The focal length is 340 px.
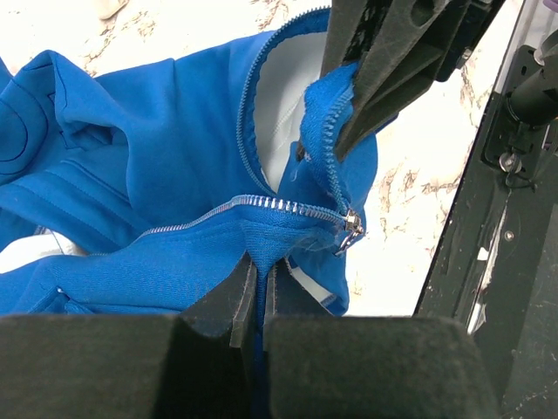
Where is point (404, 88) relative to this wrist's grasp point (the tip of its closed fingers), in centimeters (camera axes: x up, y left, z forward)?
(8.3, -7.0, 2.5)

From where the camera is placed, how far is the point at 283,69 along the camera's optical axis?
0.203 metres

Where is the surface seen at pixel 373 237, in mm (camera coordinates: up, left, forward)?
(-29, -111, 414)

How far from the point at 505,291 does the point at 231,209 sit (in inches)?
16.23

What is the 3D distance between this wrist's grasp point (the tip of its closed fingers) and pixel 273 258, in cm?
3.0

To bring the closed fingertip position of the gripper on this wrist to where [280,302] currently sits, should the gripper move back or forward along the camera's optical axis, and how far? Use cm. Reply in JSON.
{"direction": "back", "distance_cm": 6.1}

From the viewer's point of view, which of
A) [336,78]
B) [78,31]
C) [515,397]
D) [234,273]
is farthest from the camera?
[78,31]

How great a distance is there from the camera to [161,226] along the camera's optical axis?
0.976 feet

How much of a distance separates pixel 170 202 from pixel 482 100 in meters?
0.442

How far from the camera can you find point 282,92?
0.711 ft

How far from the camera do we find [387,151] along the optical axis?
1.450 ft

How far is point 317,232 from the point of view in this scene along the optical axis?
0.438ft

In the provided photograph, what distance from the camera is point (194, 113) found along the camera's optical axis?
327mm

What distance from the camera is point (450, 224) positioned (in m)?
0.428

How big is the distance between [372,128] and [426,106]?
34.4cm

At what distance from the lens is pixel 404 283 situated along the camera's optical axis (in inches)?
15.95

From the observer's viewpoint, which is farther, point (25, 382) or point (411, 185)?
point (411, 185)

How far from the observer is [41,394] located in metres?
0.030

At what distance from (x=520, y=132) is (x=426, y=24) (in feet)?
1.391

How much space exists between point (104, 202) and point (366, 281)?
11.69 inches

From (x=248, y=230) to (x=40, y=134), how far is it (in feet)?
1.027

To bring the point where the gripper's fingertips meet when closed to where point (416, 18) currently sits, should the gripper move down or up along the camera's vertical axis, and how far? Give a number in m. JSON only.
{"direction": "up", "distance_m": 0.091}

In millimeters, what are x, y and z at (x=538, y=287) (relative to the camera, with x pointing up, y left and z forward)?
(-91, -316, 416)

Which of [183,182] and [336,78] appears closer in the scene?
[336,78]

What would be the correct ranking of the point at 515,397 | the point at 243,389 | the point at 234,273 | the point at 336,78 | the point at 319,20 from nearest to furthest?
the point at 243,389 < the point at 234,273 < the point at 336,78 < the point at 319,20 < the point at 515,397

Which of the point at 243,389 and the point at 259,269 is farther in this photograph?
the point at 259,269

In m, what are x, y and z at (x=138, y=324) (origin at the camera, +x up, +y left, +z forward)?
(-0.011, 0.014, 0.034)
